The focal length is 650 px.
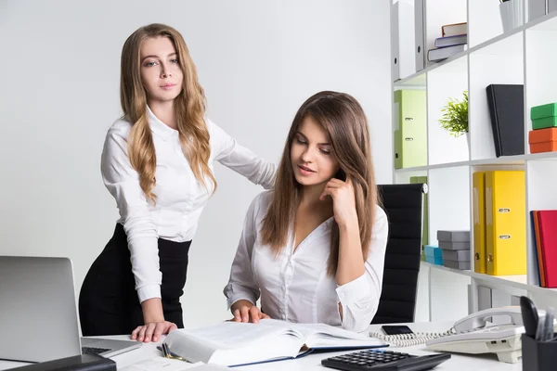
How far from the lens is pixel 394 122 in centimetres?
346

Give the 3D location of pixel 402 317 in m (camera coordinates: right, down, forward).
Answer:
(0.40, 0.43, 2.12)

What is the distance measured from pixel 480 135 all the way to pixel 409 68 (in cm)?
78

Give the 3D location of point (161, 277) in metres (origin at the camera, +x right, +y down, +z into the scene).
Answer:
(-0.35, 0.27, 1.94)

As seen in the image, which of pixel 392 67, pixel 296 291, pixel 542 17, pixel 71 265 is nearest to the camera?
pixel 71 265

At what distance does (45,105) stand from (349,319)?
2.67 m

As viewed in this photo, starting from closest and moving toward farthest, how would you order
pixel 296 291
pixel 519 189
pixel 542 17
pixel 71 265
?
pixel 71 265 → pixel 296 291 → pixel 542 17 → pixel 519 189

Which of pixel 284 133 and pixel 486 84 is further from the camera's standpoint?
pixel 284 133

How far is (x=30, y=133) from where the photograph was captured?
3.72 m

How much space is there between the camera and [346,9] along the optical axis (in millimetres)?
4102

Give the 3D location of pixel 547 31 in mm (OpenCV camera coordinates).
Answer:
(948, -545, 2295)

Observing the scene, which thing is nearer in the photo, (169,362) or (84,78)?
(169,362)

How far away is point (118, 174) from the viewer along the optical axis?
2002mm

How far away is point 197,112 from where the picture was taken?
6.91 ft

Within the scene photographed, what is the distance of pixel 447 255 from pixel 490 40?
0.96 meters

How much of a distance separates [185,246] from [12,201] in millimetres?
1993

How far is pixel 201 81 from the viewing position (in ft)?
12.9

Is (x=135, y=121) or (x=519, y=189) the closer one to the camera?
(x=135, y=121)

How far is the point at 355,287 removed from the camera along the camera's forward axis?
1717mm

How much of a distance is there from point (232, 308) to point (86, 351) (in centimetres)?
57

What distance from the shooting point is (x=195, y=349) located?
1.30 metres

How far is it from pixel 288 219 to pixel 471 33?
1344 millimetres

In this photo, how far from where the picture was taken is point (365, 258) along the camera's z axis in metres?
1.83
